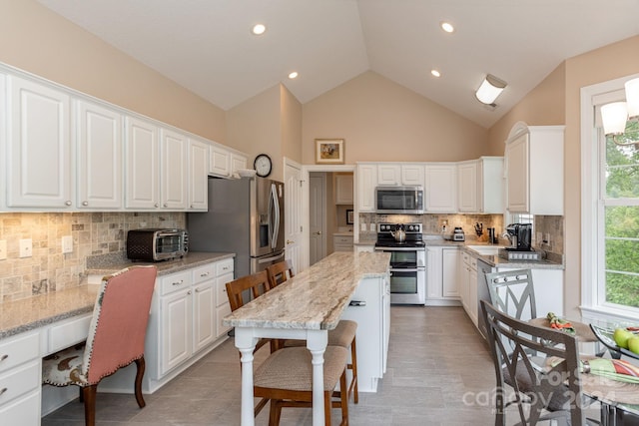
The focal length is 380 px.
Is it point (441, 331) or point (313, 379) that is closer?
point (313, 379)

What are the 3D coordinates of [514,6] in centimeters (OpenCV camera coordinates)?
(157, -167, 307)

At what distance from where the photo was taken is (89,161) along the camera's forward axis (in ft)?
8.38

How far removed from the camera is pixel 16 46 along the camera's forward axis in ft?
7.91

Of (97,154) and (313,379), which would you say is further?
(97,154)

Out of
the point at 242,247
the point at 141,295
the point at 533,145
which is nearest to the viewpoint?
the point at 141,295

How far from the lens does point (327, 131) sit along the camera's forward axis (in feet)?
21.3

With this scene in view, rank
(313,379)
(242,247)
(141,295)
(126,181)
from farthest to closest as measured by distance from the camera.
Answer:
(242,247) > (126,181) > (141,295) > (313,379)

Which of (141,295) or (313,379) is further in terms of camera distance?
(141,295)

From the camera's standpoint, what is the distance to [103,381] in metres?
2.93

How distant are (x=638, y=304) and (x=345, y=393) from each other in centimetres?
247

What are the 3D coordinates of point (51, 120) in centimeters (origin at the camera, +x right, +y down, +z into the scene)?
(-159, -55, 226)

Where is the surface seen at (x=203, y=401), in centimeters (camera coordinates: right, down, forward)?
(-85, 138, 278)

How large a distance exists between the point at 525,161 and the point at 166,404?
364 centimetres

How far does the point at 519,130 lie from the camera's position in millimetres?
3711

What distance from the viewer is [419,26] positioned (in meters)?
4.09

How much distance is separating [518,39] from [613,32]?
72 cm

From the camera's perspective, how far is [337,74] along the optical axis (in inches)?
238

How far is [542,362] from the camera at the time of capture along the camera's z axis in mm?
1934

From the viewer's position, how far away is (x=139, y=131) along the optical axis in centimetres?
306

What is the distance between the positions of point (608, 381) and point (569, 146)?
246 centimetres

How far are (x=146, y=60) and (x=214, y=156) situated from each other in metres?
1.16

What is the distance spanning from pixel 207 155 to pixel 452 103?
3.87 metres
